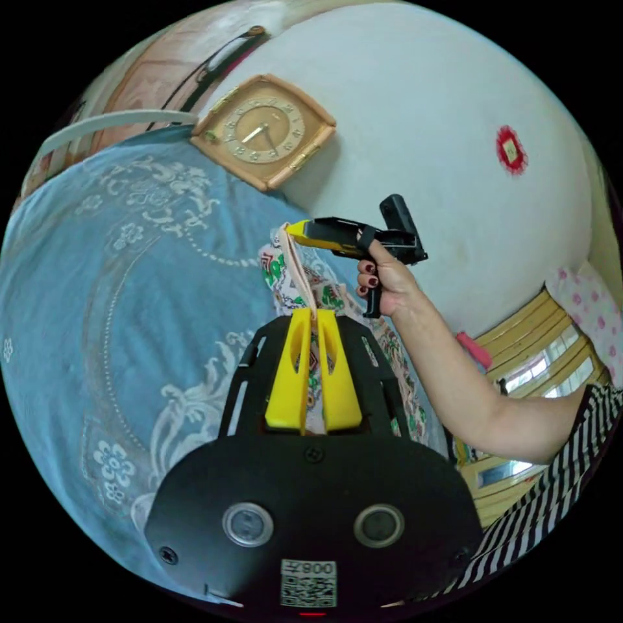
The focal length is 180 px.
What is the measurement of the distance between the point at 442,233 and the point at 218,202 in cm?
102.2

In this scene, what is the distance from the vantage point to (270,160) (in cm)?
50.4

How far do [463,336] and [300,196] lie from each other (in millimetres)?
1513

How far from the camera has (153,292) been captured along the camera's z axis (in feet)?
0.589

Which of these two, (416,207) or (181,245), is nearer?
(181,245)

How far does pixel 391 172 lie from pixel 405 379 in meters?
0.838

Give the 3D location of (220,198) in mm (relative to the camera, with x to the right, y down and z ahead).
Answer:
(-233, -293, 365)

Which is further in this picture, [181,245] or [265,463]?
[181,245]

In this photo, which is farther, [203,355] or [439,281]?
[439,281]

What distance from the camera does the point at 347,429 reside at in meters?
0.061

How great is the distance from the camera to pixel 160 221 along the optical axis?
223mm

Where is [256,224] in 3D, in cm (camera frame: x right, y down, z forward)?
(-14.8, -23.7, 42.5)

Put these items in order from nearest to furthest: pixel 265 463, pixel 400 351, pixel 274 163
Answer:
pixel 265 463
pixel 274 163
pixel 400 351

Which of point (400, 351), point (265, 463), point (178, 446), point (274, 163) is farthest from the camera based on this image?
point (400, 351)

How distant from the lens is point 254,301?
0.303 m

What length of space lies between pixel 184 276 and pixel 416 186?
3.045ft

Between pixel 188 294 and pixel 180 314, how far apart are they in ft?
0.111

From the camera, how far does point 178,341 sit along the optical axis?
181mm

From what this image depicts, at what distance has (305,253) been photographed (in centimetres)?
53.6

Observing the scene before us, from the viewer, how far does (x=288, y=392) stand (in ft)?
0.232

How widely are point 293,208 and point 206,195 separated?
0.384 meters

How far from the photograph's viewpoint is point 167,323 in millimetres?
179

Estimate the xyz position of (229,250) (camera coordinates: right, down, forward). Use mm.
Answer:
(-161, -125, 315)
